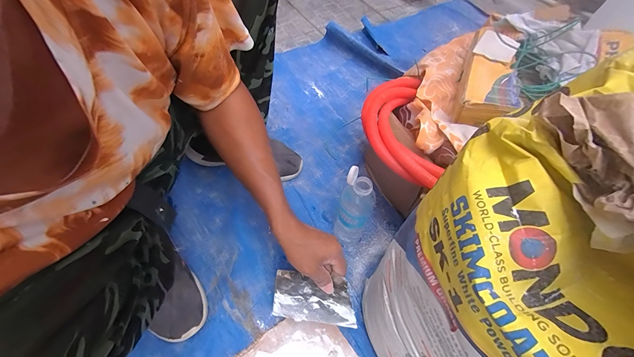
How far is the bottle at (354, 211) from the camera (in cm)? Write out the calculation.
Edges: (366, 176), (342, 244)
Real span across the line of sight ≈ 13.7 cm
Span in pixels = sqrt((366 - 342)^2 + (244 - 176)^2) = 72 px
Focal length ≈ 270 px
Distance from the camera = focal length * real span / span in pixels = 270 * 13.7 / 72 = 51.4 cm
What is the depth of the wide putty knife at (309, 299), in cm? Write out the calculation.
Edges: (273, 301), (354, 311)
Real span across the line of sight ≈ 13.7 cm
Span in pixels = sqrt((354 - 273)^2 + (311 - 301)^2) = 82 px
Distance from the camera = focal length * real span / span in pixels = 270 * 13.7 / 82 = 45.1 cm
